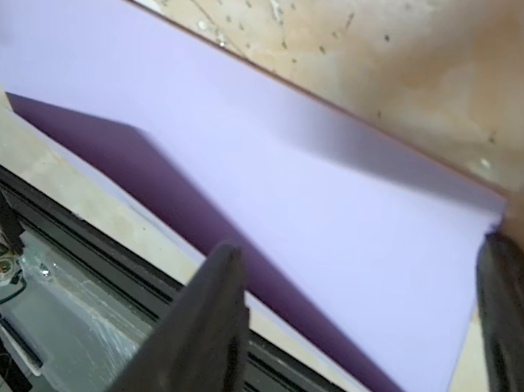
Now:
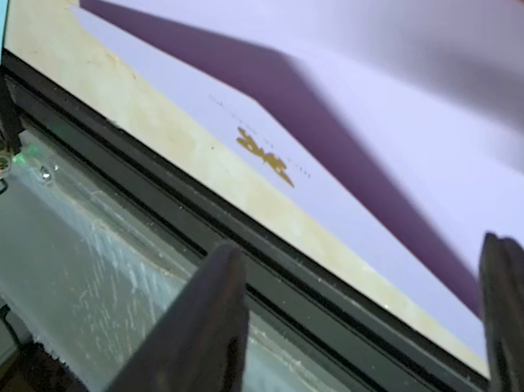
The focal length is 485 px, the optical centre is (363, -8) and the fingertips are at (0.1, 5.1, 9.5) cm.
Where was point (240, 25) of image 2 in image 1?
[103, 106]
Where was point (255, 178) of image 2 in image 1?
[178, 252]
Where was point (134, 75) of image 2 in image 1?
[73, 169]
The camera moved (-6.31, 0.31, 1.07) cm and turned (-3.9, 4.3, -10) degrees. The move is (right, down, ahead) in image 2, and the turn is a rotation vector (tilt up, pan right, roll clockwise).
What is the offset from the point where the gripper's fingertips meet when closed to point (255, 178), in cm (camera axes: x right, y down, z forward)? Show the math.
Same point in image 1: (178, 252)
Lens distortion: small
With the camera's turn undone = (178, 252) rotated by (3.9, -4.3, 10) degrees = (102, 180)
Parallax in x = 102 - 255 = -153 px
Pixels from centre = 102 - 363 = -261 px
Depth = (focal length * move right - pixels from centre * move ahead) / parallax = (485 * (-6.31) - (-261) * 1.07) / (-153) = (-3060.35 - (-279.27)) / (-153) = -2781.08 / (-153) = 18.2 cm
Right of the camera ~ -4.1 cm
Down from the camera ~ 6.5 cm
Offset = (right, down, depth) - fingertips = (-4.1, 6.5, 18.2) - (0.1, 5.1, 9.5) = (-4.2, 1.4, 8.7) cm
Is that point where the fingertips would close? no
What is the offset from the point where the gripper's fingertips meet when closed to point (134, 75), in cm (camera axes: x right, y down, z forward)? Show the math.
Same point in image 1: (73, 169)
Lens distortion: small
With the camera's turn undone = (73, 169) rotated by (3.9, -4.3, 10) degrees = (3, 83)
Parallax in x = 3 - 134 = -131 px
Pixels from centre = 3 - 363 = -360 px
Depth = (focal length * move right - pixels from centre * move ahead) / parallax = (485 * (-6.31) - (-360) * 1.07) / (-131) = (-3060.35 - (-385.2)) / (-131) = -2675.15 / (-131) = 20.4 cm
Right of the camera ~ -9.7 cm
Down from the camera ~ 3.3 cm
Offset = (right, down, depth) - fingertips = (-9.7, 3.3, 20.4) - (0.1, 5.1, 9.5) = (-9.8, -1.8, 10.9) cm
Is that point where the fingertips would close? no
